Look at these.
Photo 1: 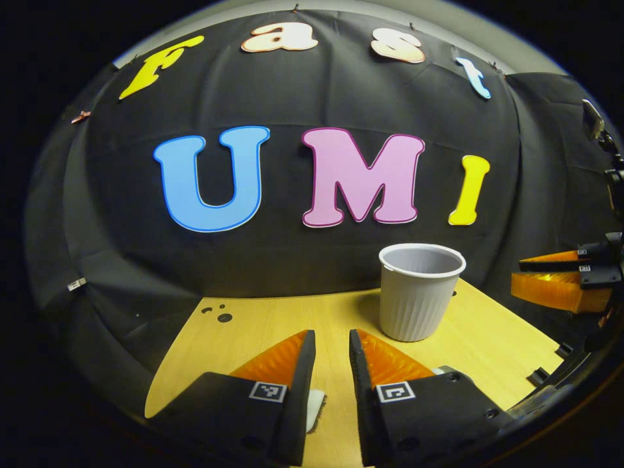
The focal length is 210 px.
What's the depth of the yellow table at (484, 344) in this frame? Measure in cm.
34.0 cm
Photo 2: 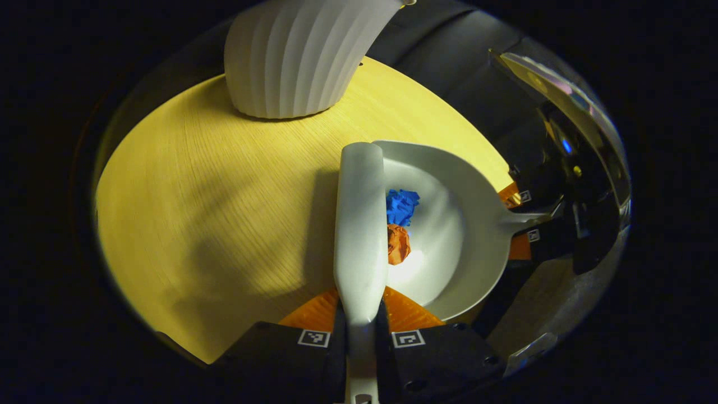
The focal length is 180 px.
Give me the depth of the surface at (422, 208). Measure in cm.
18.4 cm
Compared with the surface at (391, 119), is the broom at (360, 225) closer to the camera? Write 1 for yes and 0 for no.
1
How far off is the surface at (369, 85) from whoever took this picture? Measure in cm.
26.5 cm
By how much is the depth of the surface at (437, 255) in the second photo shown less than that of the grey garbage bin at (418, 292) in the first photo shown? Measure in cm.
18.5 cm
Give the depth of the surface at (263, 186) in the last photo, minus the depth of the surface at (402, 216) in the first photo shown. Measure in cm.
-39.6 cm
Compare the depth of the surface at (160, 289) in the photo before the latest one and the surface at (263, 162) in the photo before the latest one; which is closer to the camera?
the surface at (263, 162) in the photo before the latest one
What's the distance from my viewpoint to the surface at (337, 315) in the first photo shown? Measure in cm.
58.6 cm
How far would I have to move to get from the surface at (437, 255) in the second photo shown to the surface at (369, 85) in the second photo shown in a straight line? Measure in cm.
33.6 cm
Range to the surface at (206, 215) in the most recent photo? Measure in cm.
13.1 cm
